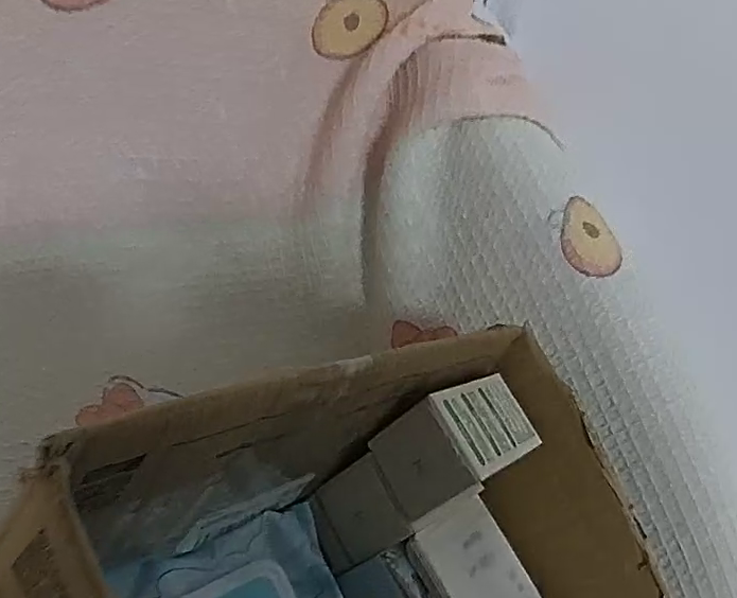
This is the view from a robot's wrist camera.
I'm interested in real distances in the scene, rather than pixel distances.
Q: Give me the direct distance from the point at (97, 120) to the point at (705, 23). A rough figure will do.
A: 460 millimeters
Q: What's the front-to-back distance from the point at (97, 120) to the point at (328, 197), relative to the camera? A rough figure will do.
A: Approximately 118 millimeters.
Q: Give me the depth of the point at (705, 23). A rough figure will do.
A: Roughly 446 millimeters from the viewpoint.
